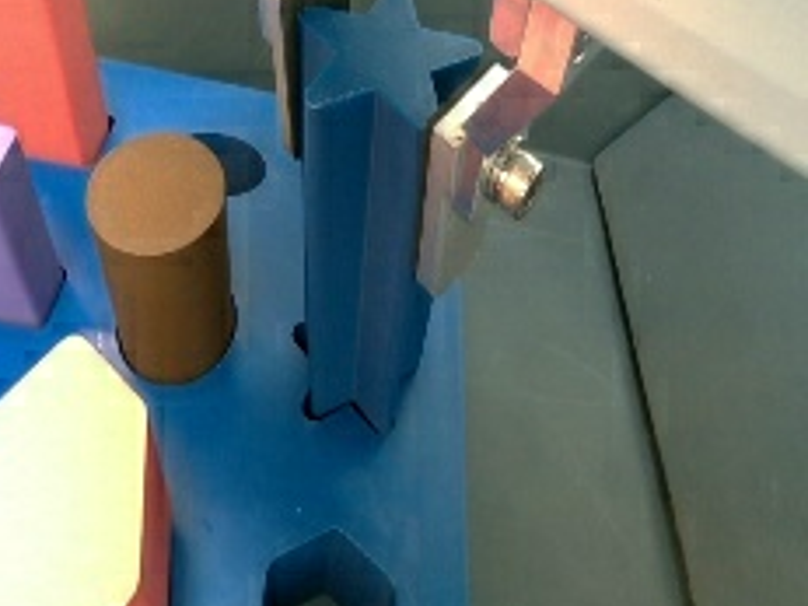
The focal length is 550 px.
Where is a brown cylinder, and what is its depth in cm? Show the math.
Location: (155, 208)
Opposite edges: (102, 261), (224, 254)
Span in the image = √((224 − 102)² + (261 − 254)²) = 122 px
Physical span ≈ 3.5 cm
Depth = focal length × physical span / span in the image = 550 × 3.5 / 122 = 15.8 cm
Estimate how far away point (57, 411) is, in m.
0.125
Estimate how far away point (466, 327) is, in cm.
28.1
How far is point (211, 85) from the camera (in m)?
0.271
